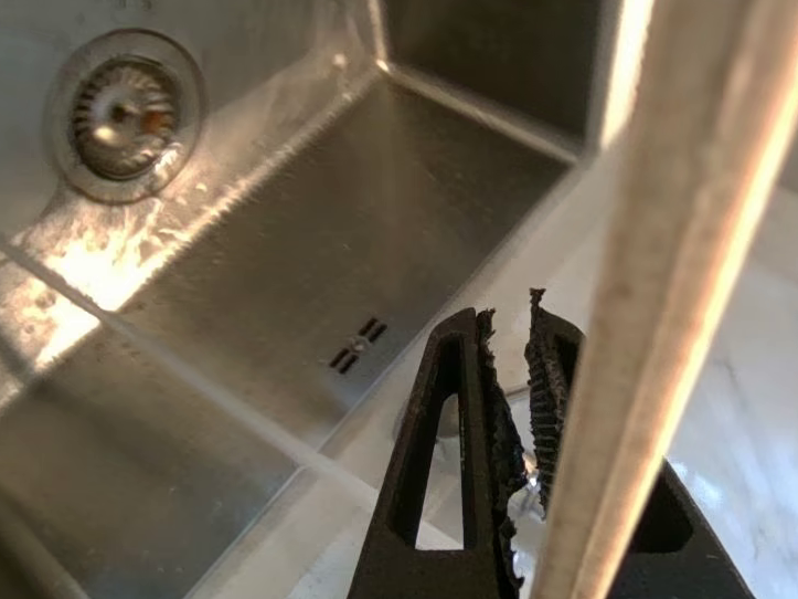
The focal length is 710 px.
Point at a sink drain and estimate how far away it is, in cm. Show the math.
Location: (128, 94)
Opposite edges: (84, 194), (163, 36)
Size in the image = sqrt((163 - 84)^2 + (194 - 36)^2) = 177 px
Real size: about 11.3 cm
Depth = focal length * real size / size in the image = 710 * 11.3 / 177 = 45.3 cm
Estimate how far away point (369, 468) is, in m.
0.484
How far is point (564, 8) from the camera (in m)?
0.494
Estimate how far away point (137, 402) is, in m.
0.488
